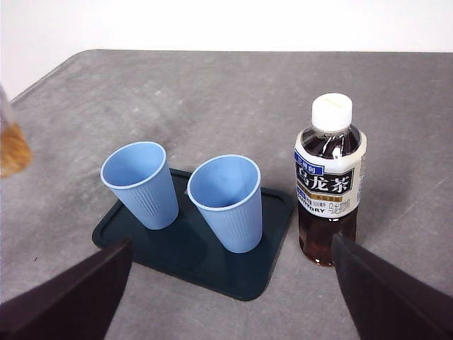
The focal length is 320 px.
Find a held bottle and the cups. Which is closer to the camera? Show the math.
Held bottle: pixel (10, 145), depth ≈ 33.2 cm
Cups: pixel (140, 183), depth ≈ 37.4 cm
Comparison: 33.2 < 37.4
Closer: held bottle
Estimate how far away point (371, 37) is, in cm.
66.1
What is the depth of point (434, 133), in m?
0.488
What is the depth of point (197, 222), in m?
0.448
